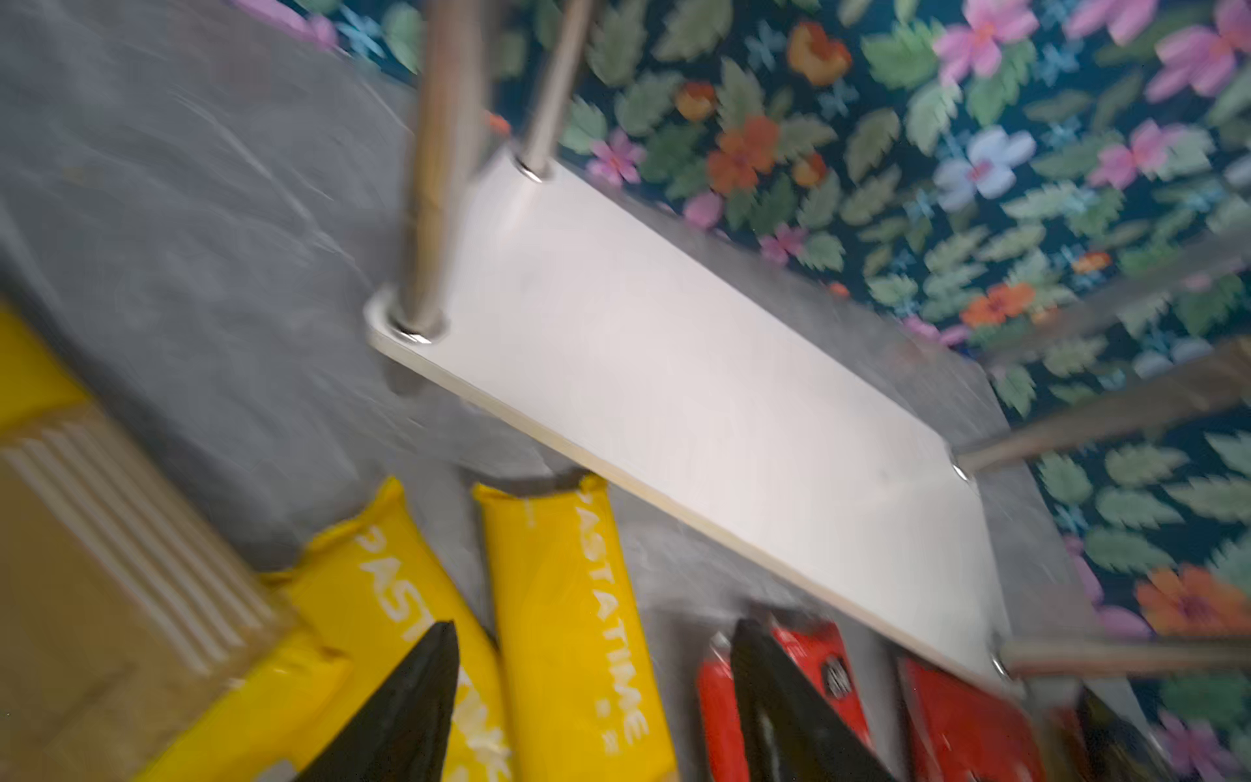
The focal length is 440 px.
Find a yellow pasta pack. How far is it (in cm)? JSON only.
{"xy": [584, 698], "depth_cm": 21.5}
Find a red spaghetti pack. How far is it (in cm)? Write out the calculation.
Pixel: (971, 731)
Opposite edges: (909, 720), (1028, 720)
Size in the image = 1028 - 909 = 119 px
True size ≈ 9.0 cm
Depth = focal length * true size / size in the image = 440 * 9.0 / 119 = 33.3 cm
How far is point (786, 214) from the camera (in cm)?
53.6
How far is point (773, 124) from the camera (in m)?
0.450
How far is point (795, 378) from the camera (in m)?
0.355
